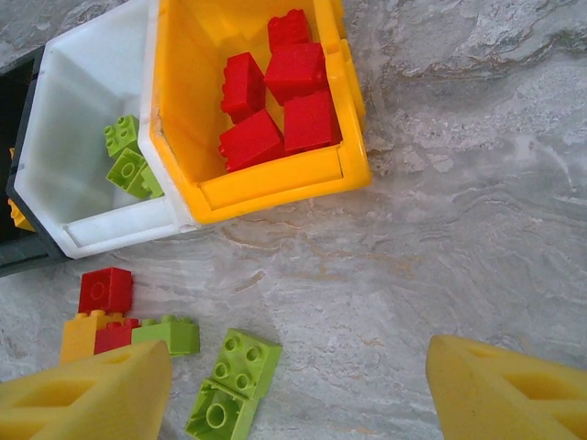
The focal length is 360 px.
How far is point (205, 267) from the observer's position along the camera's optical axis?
0.267 metres

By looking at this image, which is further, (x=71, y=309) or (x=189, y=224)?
(x=71, y=309)

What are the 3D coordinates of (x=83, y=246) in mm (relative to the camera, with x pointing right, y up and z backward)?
(-162, -20, -271)

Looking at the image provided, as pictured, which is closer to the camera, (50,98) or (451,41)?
(451,41)

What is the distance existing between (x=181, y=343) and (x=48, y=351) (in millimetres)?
153

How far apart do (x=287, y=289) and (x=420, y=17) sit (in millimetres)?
224

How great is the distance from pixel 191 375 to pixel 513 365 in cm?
22.1

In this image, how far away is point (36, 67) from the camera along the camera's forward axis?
295 millimetres

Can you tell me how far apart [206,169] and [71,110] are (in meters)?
0.149

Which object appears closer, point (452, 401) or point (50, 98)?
point (452, 401)

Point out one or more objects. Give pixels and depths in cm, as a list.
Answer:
- white bin (73,137): 29.7 cm
- orange-yellow bin (275,179): 22.0 cm

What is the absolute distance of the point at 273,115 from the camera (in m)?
0.282

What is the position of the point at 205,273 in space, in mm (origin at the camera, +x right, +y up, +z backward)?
(-66, -39, -265)

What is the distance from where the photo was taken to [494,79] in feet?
0.758

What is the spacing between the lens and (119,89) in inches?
13.65

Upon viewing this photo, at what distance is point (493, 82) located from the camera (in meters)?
0.230

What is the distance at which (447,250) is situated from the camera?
209 millimetres

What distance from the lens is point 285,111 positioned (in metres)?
0.240
